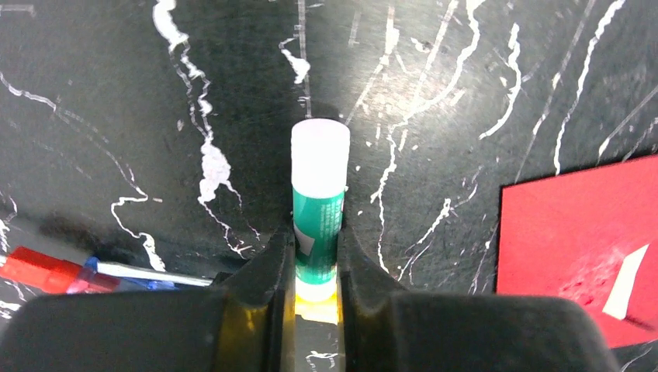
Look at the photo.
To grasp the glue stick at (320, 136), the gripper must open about two centimetres.
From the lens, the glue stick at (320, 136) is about eleven centimetres away.
